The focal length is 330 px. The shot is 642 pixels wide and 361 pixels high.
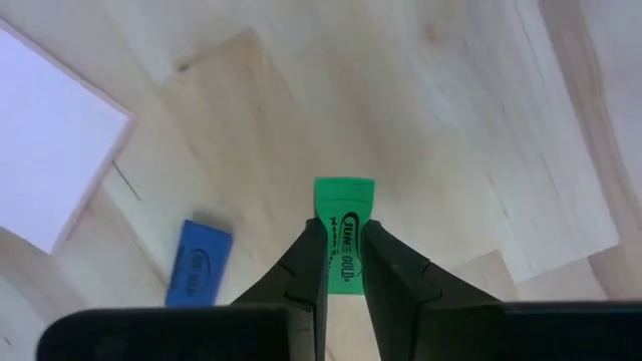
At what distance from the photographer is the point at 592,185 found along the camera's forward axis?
0.13m

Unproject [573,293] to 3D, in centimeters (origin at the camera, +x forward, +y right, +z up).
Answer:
(14.0, 11.0, -5.0)

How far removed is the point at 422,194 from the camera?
0.13 metres

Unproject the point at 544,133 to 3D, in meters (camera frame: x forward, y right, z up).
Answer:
(0.121, 0.084, 0.016)

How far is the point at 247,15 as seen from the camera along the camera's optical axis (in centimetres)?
11.5

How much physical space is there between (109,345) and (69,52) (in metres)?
0.13

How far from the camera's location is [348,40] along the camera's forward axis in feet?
0.38

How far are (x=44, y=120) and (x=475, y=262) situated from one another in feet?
0.60

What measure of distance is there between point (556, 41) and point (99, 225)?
0.19 meters

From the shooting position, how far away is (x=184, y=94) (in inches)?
4.88

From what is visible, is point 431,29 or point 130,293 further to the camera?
point 130,293

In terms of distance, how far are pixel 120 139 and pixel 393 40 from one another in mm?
111

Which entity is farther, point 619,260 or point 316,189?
point 619,260

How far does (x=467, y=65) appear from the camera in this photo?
11.6 centimetres

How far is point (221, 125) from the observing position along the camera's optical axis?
0.416ft

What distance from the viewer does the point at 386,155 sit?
0.13 metres

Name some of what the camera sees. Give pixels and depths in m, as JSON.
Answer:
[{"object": "blue eraser", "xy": [191, 263], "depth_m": 0.137}, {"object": "green eraser", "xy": [342, 233], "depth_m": 0.111}]
